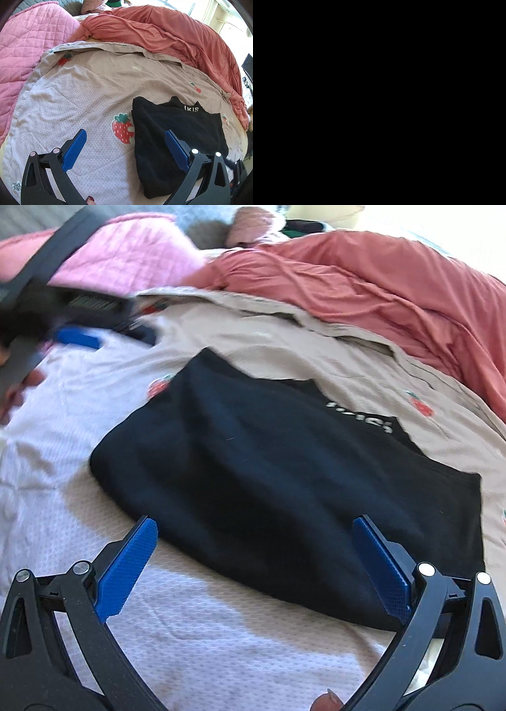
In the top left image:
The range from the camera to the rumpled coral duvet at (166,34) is 15 inches.
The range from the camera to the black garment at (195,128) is 8 inches.
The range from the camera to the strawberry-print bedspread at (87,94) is 9 inches.
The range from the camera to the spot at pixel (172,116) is 9 inches.
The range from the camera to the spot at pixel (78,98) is 8 inches.
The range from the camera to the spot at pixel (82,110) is 8 inches.
